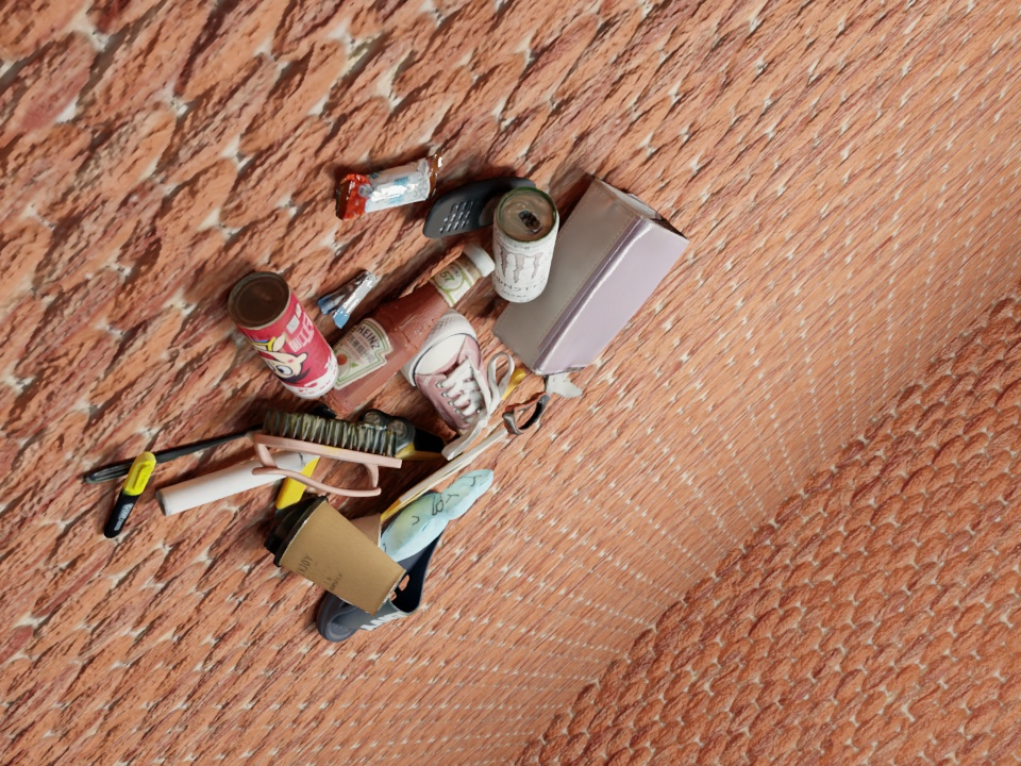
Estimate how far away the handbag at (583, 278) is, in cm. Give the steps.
Edge pixels: (647, 205), (529, 367)
True span across the line of sight ≈ 21.6 cm
Span in the image = sqrt((647 - 529)^2 + (367 - 205)^2) = 200 px
Focal length ≈ 980 px
Depth = focal length * true span / span in the image = 980 * 21.6 / 200 = 105.8 cm
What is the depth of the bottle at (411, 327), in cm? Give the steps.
Edge pixels: (478, 246), (323, 402)
True span across the line of sight ≈ 20.7 cm
Span in the image = sqrt((478 - 323)^2 + (402 - 246)^2) = 220 px
Depth = focal length * true span / span in the image = 980 * 20.7 / 220 = 92.2 cm
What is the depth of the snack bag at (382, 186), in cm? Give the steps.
Edge pixels: (336, 198), (436, 176)
True span across the line of sight ≈ 8.4 cm
Span in the image = sqrt((436 - 336)^2 + (198 - 176)^2) = 102 px
Depth = focal length * true span / span in the image = 980 * 8.4 / 102 = 80.7 cm
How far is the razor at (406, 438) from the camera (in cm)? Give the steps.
Edge pixels: (361, 414), (440, 458)
True span across the line of sight ≈ 10.1 cm
Span in the image = sqrt((440 - 361)^2 + (458 - 414)^2) = 90 px
Depth = focal length * true span / span in the image = 980 * 10.1 / 90 = 110.0 cm
